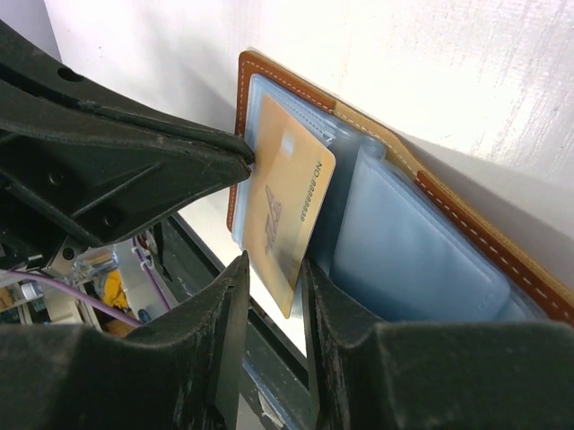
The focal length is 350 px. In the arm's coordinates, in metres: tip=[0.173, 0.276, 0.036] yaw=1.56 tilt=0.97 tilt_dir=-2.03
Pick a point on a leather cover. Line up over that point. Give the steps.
Leather cover: pixel (552, 296)
Spot straight below the gripper: (282, 259)
Offset right in the image ≈ 0.088 m
Offset up in the image ≈ 0.031 m (measured parallel to the ground, though from here the point appears below the landing spot)
Image right, in the arm's axes = (cos(yaw), sin(yaw)) = (cos(1.56), sin(1.56)) = (0.011, 1.000)
Image up, in the arm's axes = (-sin(yaw), cos(yaw)) = (-1.000, 0.011)
Move = offset right × image right + offset up × image up = 0.088 × (0.011, 1.000) + 0.031 × (-1.000, 0.011) = (-0.030, 0.088) m
Target = tip + move = (0.173, 0.276) + (-0.030, 0.088) = (0.143, 0.364) m
Distance to move = √((-0.030)² + 0.088²) = 0.093 m
Lined up to begin with (within 0.02 m)? 0.093 ≥ 0.02, so no
